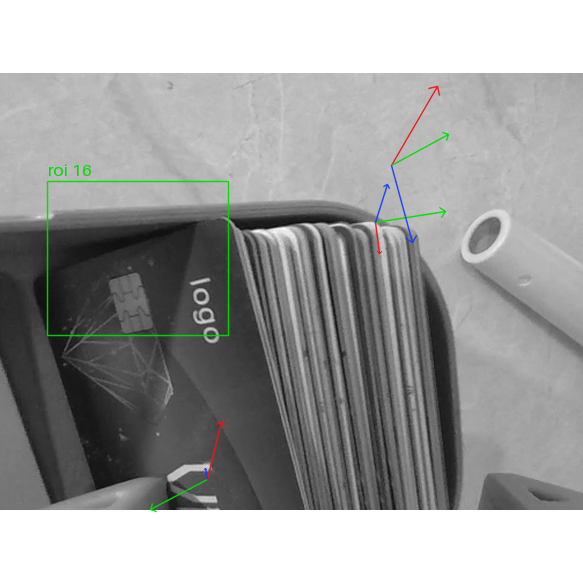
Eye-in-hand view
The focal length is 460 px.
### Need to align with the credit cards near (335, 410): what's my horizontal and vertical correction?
Jog 0.2 cm to the right and 2.1 cm up.

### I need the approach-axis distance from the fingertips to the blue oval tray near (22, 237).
0.6 cm from the fingertips.

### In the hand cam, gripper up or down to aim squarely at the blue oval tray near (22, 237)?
Move the hand up.

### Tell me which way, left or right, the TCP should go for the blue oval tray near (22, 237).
Hmm, left.

